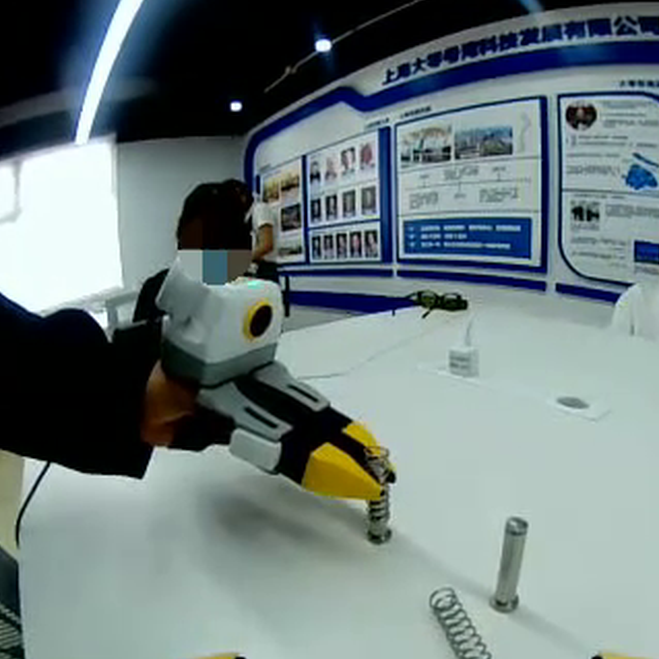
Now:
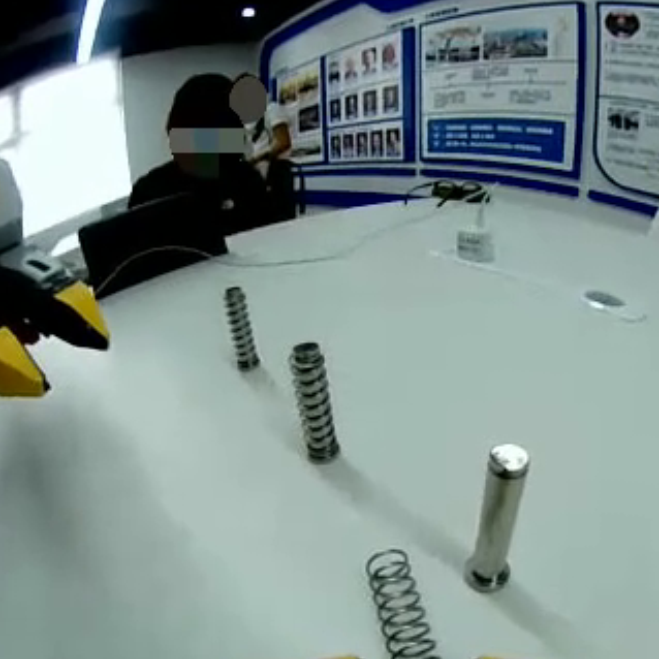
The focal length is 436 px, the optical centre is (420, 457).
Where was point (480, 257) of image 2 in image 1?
[468, 372]
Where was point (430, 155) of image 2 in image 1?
[406, 256]
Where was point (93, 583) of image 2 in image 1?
[219, 629]
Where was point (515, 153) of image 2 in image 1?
[486, 252]
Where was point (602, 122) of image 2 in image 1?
[565, 216]
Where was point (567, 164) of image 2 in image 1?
[534, 259]
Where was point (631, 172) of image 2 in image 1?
[594, 262]
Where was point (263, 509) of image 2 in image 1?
[347, 573]
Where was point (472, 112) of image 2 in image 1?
[444, 212]
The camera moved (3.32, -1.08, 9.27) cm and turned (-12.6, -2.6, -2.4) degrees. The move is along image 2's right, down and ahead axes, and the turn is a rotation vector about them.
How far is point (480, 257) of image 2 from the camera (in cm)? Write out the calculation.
Same point in image 1: (468, 372)
Lens distortion: too large to triangulate
Depth ≈ 46.0 cm
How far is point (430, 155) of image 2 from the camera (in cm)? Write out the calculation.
Same point in image 1: (406, 256)
Lens distortion: too large to triangulate
Depth ≈ 234.0 cm
